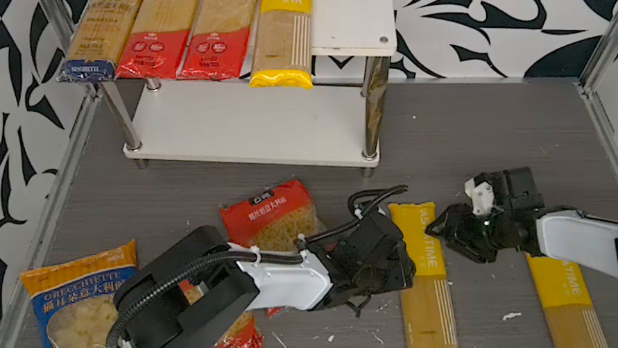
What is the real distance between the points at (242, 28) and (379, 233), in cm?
36.4
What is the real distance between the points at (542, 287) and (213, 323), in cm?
64.0
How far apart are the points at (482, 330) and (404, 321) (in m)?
0.129
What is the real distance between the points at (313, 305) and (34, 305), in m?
0.499
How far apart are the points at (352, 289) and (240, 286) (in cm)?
26.0
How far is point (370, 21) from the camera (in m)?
0.839
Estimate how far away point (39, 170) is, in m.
1.072
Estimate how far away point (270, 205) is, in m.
0.966
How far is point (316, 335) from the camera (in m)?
0.869
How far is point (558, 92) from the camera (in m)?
1.250
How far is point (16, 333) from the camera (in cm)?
89.4
